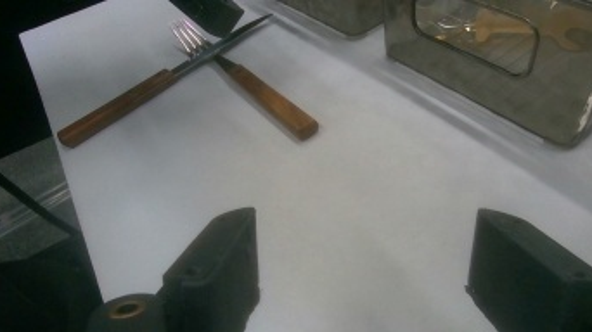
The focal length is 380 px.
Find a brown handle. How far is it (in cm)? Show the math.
Position in the image: (78, 132)
Edges: (61, 142), (174, 75)
Apparent span = √((174 - 61)² + (142 - 75)²) = 131 px
Actual span ≈ 9.8 cm
Distance = focal length · actual span / apparent span = 380 · 9.8 / 131 = 28.4 cm
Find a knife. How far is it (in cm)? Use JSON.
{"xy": [108, 114], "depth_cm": 28.6}
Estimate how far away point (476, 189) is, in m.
0.200
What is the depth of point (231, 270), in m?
0.079
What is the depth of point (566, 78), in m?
0.178
